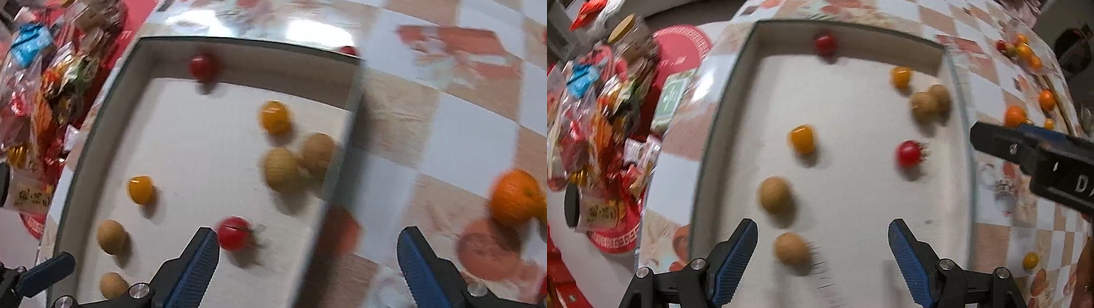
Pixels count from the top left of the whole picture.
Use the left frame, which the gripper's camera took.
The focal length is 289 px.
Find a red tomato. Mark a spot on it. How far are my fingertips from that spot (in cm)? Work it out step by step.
Where the fingertips would meet: pixel (310, 237), depth ≈ 12.9 cm
Red tomato: pixel (233, 233), depth ≈ 16.4 cm
Ahead = object depth - fingertip depth = 16.4 - 12.9 = 3.5 cm
Right of the fingertips ≈ -4.5 cm
Down from the fingertips ≈ 0.9 cm
Distance = √(ahead² + right² + down²) = √(3.5² + (-4.5)² + 0.9²) = 5.8 cm
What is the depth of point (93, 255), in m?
0.197
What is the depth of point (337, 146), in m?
0.155
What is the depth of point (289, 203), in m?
0.184
